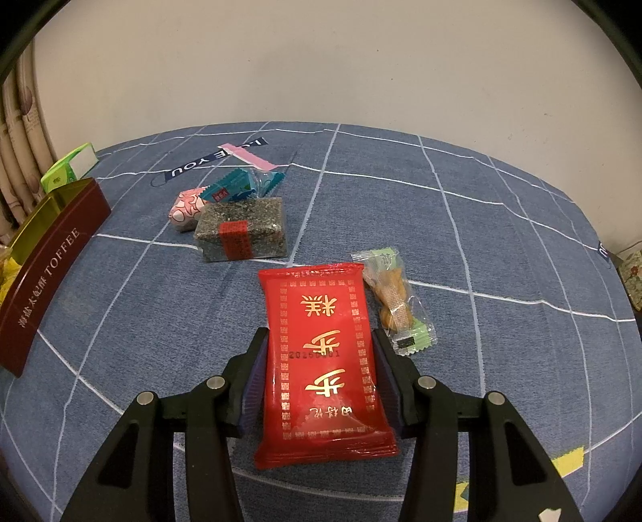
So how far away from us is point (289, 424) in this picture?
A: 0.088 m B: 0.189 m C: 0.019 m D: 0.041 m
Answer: A
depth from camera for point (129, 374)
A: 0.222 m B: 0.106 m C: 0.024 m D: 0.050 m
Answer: B
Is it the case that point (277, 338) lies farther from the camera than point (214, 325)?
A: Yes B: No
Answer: B
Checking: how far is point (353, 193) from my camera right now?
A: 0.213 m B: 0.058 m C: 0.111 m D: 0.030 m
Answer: A
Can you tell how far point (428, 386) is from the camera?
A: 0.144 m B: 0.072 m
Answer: B
